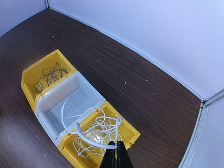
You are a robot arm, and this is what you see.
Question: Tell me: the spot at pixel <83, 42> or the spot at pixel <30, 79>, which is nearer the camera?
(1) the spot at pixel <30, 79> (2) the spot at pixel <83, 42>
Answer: 1

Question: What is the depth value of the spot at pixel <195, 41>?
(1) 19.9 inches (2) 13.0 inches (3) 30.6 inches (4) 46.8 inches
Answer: 2

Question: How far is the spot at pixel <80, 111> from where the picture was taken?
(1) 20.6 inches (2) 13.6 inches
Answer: 2

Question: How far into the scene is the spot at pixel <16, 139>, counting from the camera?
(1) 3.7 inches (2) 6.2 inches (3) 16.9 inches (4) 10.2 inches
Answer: 4

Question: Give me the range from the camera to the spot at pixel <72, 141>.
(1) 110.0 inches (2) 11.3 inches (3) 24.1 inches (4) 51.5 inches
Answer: 2

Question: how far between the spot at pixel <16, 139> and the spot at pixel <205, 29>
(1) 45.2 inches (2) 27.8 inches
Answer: 2

